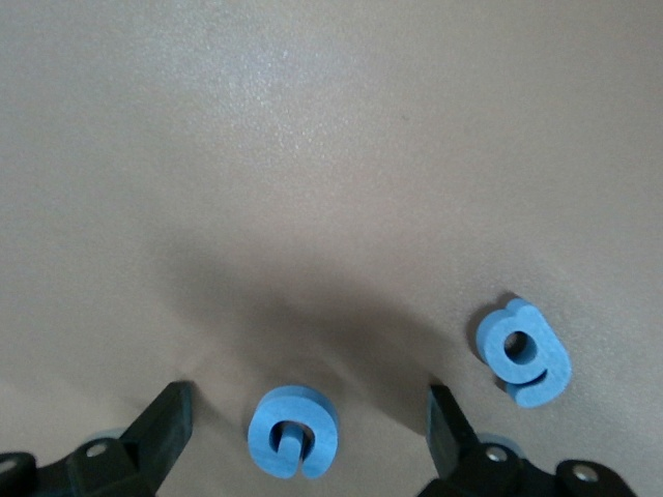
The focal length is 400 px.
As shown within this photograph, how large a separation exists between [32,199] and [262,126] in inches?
3.35

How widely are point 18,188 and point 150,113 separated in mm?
55

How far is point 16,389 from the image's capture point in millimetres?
148

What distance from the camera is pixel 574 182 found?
0.133m

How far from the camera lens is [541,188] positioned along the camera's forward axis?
134mm

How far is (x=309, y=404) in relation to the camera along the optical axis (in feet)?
0.453

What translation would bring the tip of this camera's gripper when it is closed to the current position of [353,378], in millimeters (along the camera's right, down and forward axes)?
(17, -17, -20)

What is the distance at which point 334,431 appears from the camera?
5.46 inches

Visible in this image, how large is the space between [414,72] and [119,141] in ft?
0.334

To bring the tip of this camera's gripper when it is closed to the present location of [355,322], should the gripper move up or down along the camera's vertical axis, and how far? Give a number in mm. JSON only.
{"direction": "up", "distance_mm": 38}

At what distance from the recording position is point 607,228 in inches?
5.31

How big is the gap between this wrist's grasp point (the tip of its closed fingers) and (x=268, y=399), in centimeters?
2.9

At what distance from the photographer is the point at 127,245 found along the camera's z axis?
14.0 cm

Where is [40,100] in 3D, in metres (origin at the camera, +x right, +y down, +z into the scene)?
(-0.100, -0.052, 0.135)

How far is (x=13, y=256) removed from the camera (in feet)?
0.466

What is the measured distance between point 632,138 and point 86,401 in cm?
21.3

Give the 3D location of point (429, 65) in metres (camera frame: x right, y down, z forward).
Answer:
(0.031, -0.061, 0.130)

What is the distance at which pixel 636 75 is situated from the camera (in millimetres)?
129

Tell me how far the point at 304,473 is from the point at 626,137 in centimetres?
15.8

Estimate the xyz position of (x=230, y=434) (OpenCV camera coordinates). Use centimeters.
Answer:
(-3.9, 6.7, 14.8)

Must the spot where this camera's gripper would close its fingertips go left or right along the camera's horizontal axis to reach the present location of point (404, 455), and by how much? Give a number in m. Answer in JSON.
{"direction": "right", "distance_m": 0.036}

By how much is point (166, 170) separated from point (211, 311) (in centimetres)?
5.1
